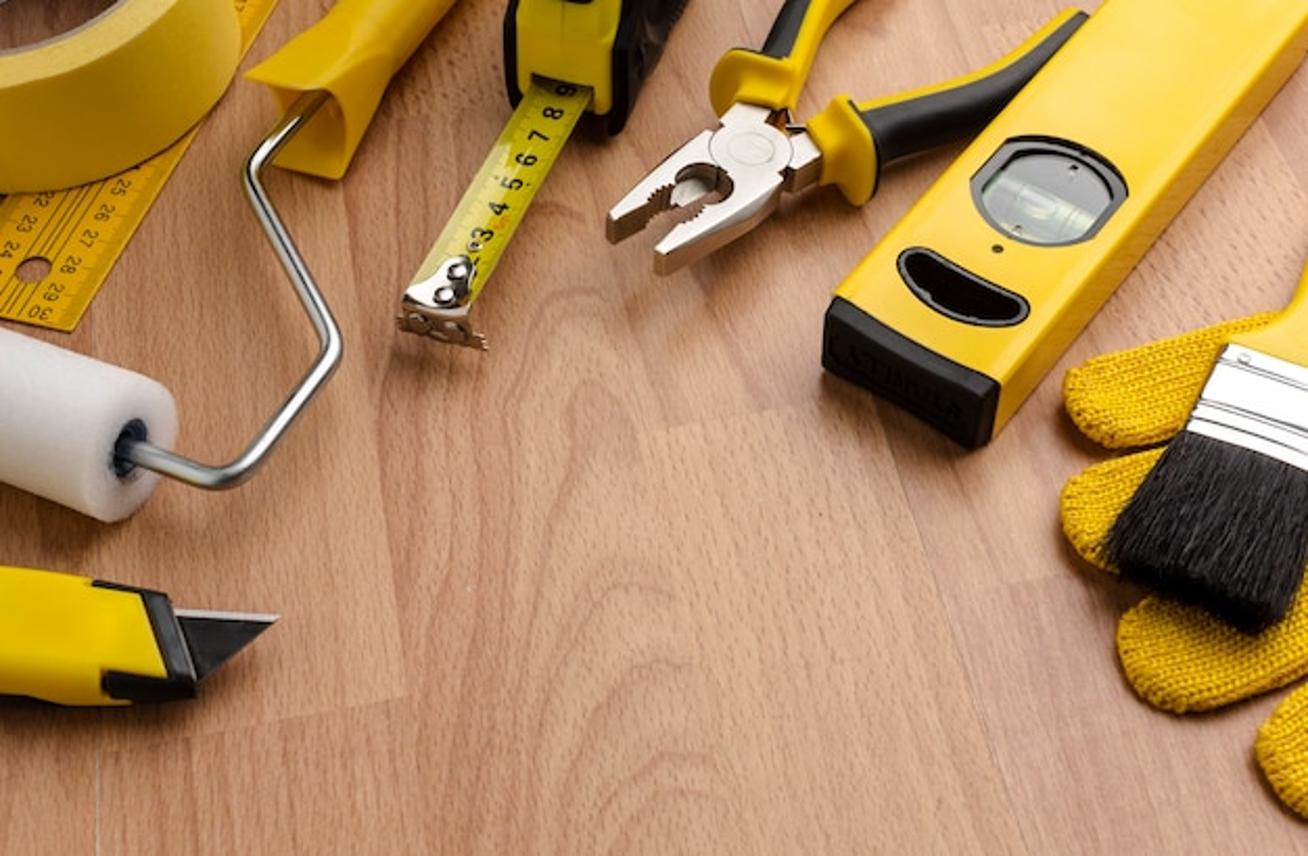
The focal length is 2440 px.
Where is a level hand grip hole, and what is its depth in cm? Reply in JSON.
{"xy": [960, 291], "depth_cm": 63.3}
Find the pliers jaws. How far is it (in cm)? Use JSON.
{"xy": [719, 184], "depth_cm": 66.0}
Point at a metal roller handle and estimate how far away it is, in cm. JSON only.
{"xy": [312, 307], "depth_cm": 64.5}
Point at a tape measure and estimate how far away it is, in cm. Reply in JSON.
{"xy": [492, 214], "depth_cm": 66.5}
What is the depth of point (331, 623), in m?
0.61
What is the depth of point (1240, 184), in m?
0.68
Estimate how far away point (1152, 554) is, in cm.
59.1
